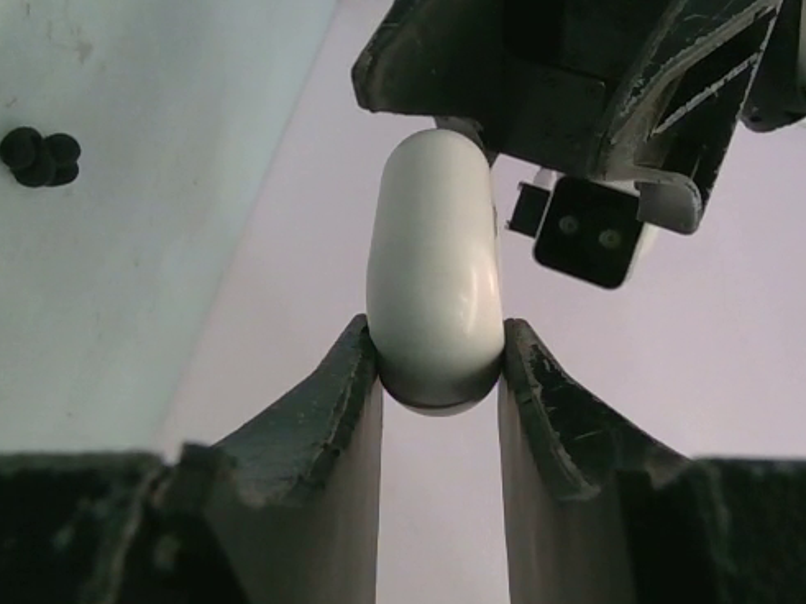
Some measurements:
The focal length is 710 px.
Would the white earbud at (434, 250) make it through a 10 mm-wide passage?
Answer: no
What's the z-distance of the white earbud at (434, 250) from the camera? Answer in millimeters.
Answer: 121 mm
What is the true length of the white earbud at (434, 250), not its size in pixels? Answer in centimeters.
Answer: 5.4 cm
